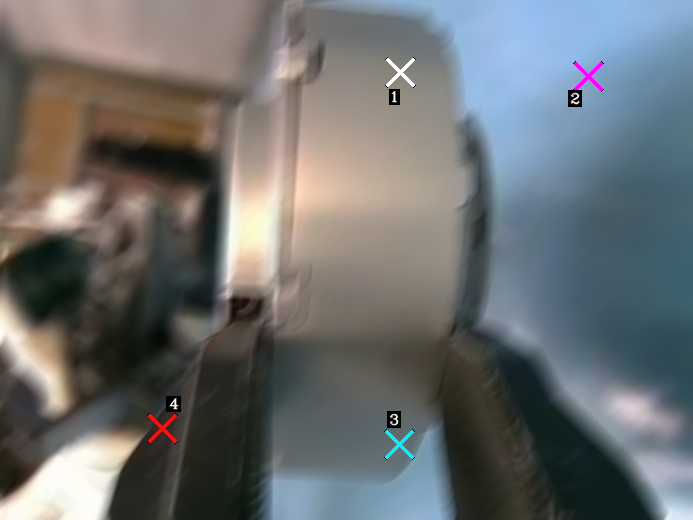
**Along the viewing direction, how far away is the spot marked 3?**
10.3 centimeters

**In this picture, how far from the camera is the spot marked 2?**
18.8 centimeters

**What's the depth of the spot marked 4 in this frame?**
6.9 centimeters

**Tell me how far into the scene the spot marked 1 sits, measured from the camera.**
9.8 centimeters

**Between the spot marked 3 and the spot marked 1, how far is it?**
5.8 centimeters

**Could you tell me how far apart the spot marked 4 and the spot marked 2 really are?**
16.3 centimeters

